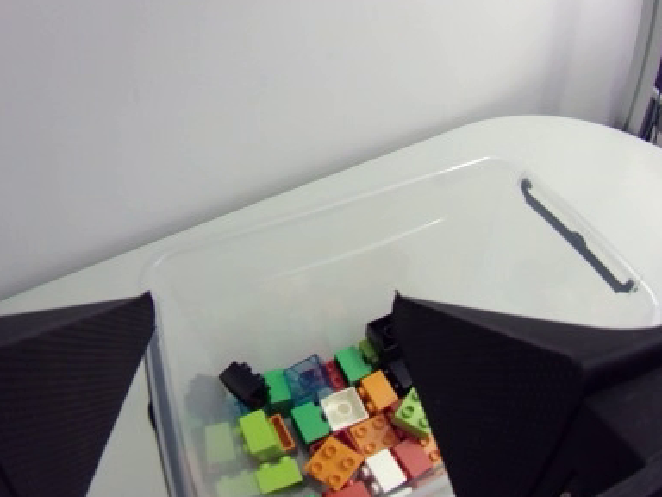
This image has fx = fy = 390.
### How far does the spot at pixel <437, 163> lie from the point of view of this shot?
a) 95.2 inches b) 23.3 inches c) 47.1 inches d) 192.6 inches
b

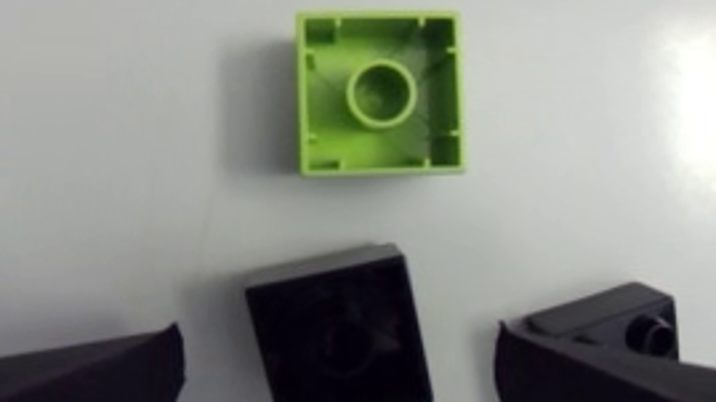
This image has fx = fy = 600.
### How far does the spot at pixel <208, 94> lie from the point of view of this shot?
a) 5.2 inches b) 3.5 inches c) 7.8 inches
a

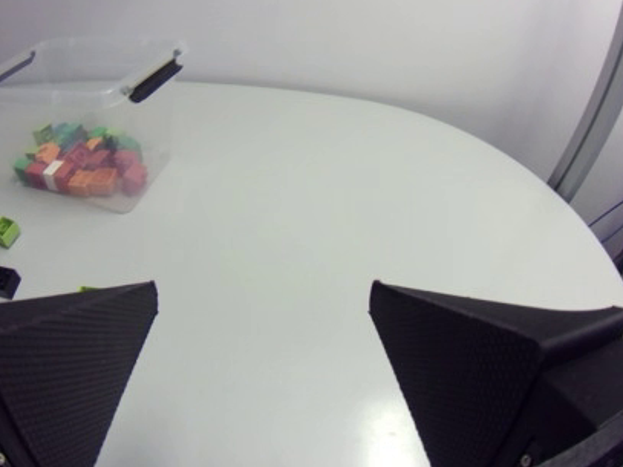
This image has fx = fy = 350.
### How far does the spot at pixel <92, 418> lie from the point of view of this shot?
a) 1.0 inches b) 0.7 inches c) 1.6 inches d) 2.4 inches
d

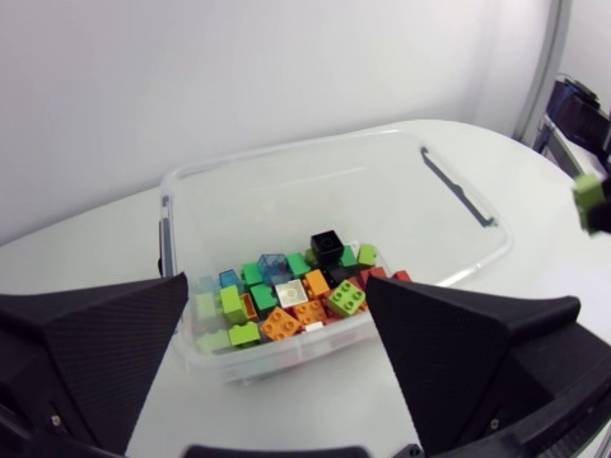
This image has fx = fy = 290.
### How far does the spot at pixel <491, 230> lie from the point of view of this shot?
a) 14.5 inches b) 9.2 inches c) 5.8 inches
b

